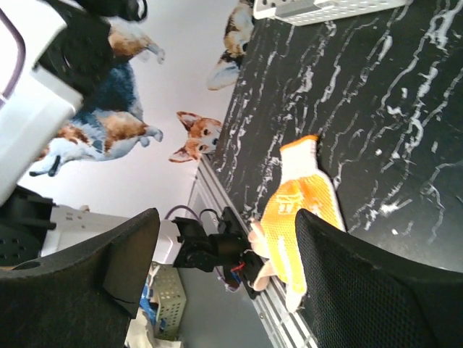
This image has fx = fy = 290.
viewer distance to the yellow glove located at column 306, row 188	0.412 m.
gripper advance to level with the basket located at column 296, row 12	0.301 m.
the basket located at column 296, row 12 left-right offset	0.082 m right.
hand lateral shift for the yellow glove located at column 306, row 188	0.110 m right.
